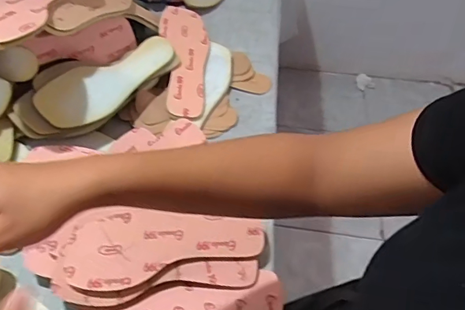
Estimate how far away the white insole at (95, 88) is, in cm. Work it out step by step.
Edges: (35, 109), (174, 53)
Actual size ≈ 22.9 cm
Size in the image = √((174 − 35)² + (109 − 53)²) = 150 px
Focal length ≈ 450 px
Distance from the camera = focal length × actual size ÷ size in the image = 450 × 22.9 ÷ 150 = 68.7 cm
